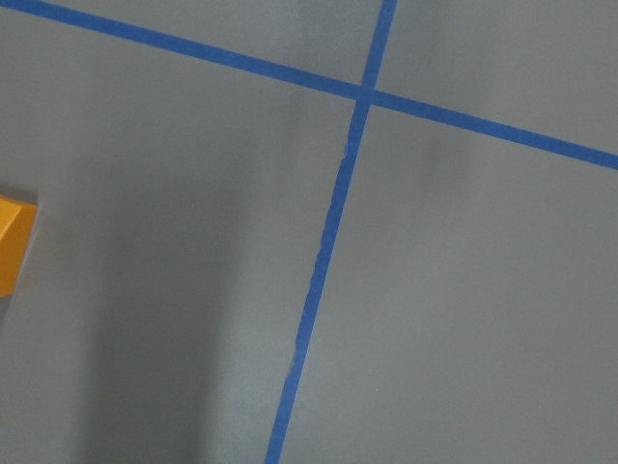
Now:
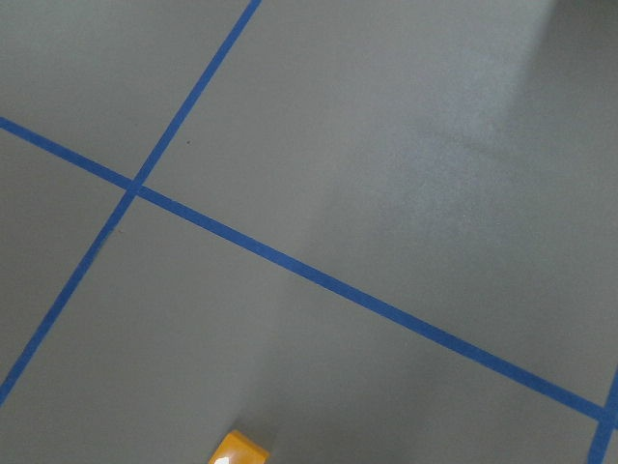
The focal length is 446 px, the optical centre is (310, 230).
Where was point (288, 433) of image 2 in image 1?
[50, 182]
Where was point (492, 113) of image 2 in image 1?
out of view
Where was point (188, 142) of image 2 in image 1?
out of view
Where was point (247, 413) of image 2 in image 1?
[1, 173]
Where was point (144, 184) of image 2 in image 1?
out of view
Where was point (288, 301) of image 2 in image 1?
[12, 43]
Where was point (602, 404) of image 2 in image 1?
[359, 83]
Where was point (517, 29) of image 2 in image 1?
out of view
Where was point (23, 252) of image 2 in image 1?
out of view
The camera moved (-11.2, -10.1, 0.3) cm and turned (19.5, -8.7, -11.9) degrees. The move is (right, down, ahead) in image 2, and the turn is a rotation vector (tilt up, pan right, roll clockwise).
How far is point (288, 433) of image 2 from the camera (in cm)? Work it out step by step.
Same point in image 1: (50, 182)
Lens distortion: small
Without the rotation = (50, 182) rotated by (-19.5, 8.7, 11.9) degrees = (132, 290)
Parallax in x = 132 - 288 = -156 px
Pixels from centre = 132 - 310 = -178 px
Depth = (focal length × move right - pixels from centre × move ahead) / parallax = (446 × (-11.2) - (-178) × 0.3) / (-156) = (-4995.2 - (-53.4)) / (-156) = -4941.8 / (-156) = 31.7 cm
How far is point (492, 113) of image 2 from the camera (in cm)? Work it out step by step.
Same point in image 1: out of view, so can't triangulate
Depth ≈ 37.4 cm
